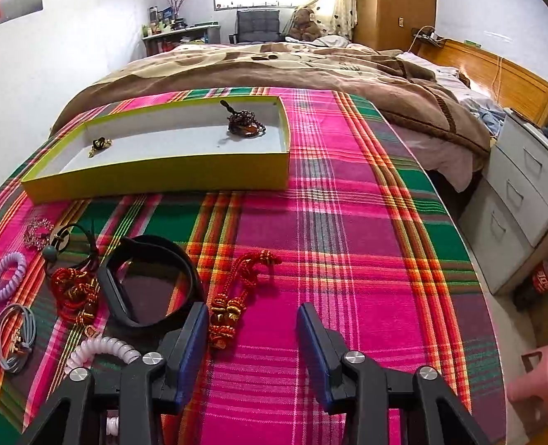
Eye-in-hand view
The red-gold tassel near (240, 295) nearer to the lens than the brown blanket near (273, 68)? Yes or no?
Yes.
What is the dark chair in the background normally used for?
A chair is normally used for sitting.
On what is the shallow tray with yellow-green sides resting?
The tray is resting on a plaid cloth.
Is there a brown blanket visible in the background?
Yes, there is.
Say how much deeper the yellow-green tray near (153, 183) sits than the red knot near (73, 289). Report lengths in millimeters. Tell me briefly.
Just about 67 mm.
